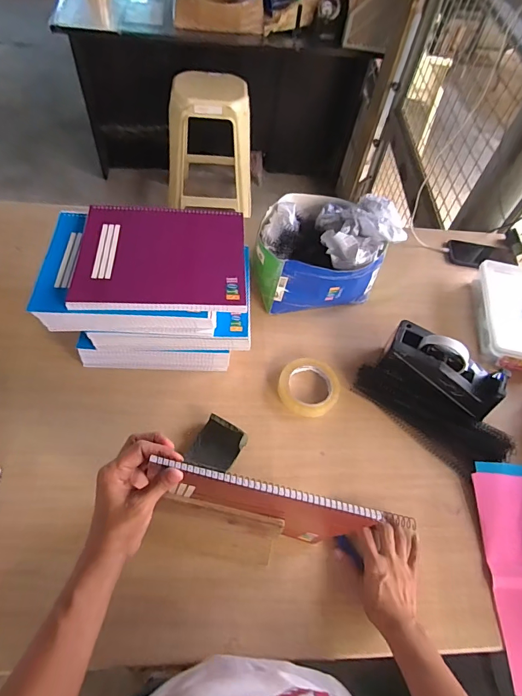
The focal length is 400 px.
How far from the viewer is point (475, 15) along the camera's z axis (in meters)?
1.360

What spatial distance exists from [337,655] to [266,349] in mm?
470

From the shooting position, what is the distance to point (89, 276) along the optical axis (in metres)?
0.575

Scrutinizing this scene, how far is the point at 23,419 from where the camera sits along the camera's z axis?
642 mm

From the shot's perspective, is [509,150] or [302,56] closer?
[509,150]

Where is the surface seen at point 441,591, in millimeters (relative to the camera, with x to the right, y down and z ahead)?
(258, 348, 569)

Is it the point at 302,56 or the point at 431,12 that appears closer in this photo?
the point at 431,12

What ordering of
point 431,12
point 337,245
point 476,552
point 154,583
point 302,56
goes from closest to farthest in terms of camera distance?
1. point 154,583
2. point 476,552
3. point 337,245
4. point 431,12
5. point 302,56

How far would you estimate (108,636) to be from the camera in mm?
504

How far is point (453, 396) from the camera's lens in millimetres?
689

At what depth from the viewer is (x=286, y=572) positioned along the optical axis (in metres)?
0.558

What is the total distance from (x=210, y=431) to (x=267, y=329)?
0.803 feet

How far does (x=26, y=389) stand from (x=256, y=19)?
2063 millimetres

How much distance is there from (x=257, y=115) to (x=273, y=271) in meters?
2.012

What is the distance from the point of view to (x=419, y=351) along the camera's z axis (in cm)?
69.0

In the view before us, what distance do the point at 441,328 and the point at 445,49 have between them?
1.337m

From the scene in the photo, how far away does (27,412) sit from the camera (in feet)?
2.131

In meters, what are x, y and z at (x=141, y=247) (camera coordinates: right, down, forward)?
(-0.186, -0.157, 0.623)

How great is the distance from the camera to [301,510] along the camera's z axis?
1.947 feet

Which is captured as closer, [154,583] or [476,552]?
[154,583]

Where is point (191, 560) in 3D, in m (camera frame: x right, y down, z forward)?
(-0.097, 0.298, 0.559)

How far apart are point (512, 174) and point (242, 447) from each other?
35.52 inches

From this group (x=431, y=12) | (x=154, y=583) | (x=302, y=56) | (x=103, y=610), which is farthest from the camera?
(x=302, y=56)
